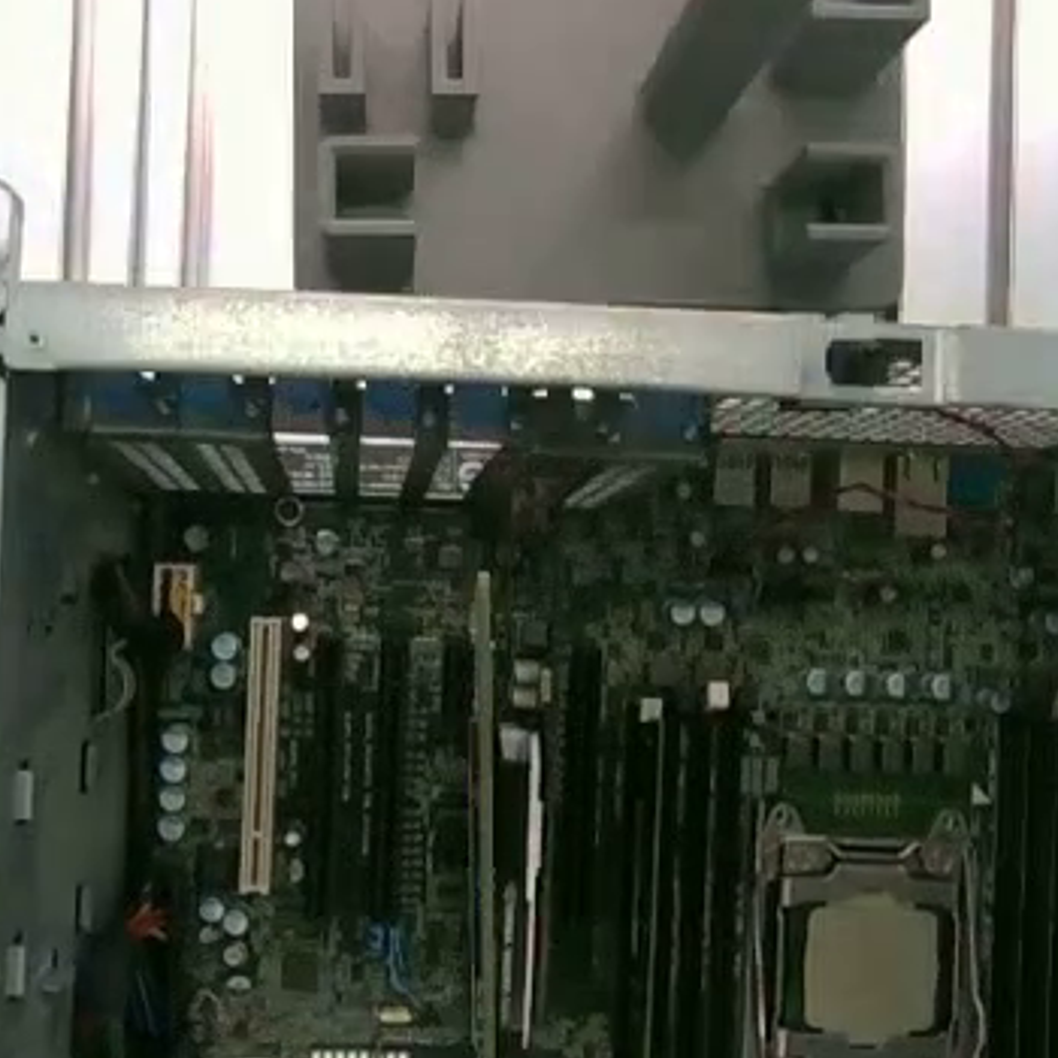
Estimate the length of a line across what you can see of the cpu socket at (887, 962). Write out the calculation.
Real size ≈ 7.5 cm
Endpoints: (752, 960), (979, 964)
Apparent size = √((979 - 752)² + (964 - 960)²) = 227 px
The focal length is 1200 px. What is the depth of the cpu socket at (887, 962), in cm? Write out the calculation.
Depth = focal length · real size / apparent size = 1200 · 7.5 / 227 = 39.6 cm
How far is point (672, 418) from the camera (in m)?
0.28
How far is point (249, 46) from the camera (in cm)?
40.5
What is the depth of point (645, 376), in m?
0.24
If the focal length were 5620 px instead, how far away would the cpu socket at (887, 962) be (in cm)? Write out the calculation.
Depth = focal length · real size / apparent size = 5620 · 7.5 / 227 = 185.7 cm
